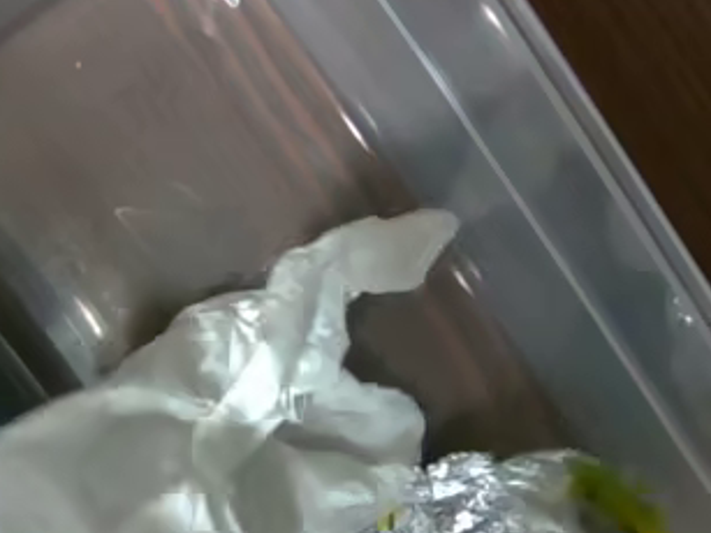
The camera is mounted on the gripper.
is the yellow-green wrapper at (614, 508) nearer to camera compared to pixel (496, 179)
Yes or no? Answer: Yes.
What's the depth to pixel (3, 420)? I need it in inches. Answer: Approximately 7.9 in.
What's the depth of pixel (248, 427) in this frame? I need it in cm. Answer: Approximately 17.8 cm.
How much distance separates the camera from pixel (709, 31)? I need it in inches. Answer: Approximately 9.2 in.
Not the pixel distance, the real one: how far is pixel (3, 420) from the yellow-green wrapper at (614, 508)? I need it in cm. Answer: Approximately 16.6 cm.
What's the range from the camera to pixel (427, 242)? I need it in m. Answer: Approximately 0.195 m.
